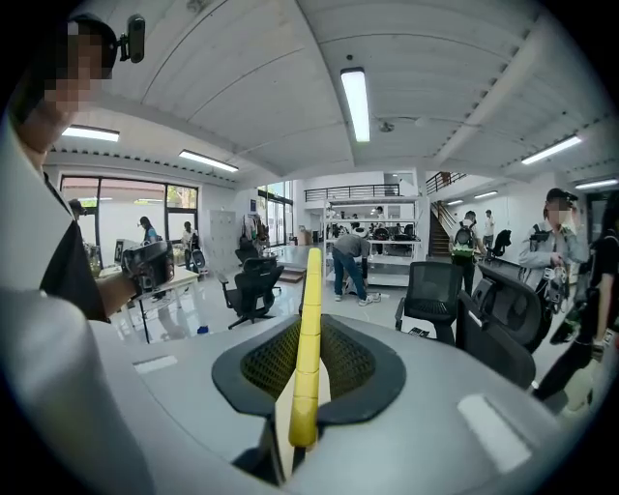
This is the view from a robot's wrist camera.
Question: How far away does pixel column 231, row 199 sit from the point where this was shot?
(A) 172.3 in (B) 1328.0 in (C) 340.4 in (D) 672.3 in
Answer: A

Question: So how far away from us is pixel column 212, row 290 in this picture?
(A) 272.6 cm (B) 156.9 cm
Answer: A

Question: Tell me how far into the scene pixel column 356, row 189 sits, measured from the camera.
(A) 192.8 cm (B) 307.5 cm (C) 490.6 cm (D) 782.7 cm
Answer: D

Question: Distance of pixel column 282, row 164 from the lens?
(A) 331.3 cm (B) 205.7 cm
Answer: A

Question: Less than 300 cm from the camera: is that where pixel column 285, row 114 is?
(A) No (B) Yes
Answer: B

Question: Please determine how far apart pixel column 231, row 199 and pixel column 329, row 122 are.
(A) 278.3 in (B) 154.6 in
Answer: B

